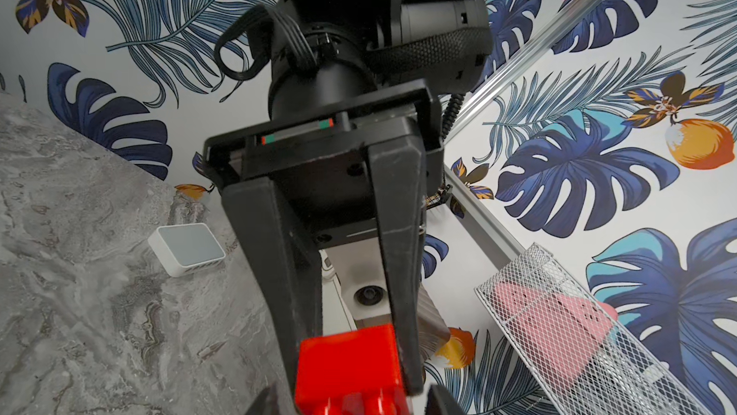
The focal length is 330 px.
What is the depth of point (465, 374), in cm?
56.9
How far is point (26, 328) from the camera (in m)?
0.29
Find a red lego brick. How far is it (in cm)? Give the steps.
Location: (350, 386)
Edges: (297, 406), (402, 385)
Apparent span = sqrt((402 - 297)**2 + (406 - 385)**2) = 107 px
True span ~ 3.1 cm
Distance = focal length * true span / apparent span = 330 * 3.1 / 107 = 9.6 cm
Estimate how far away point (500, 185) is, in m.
0.66
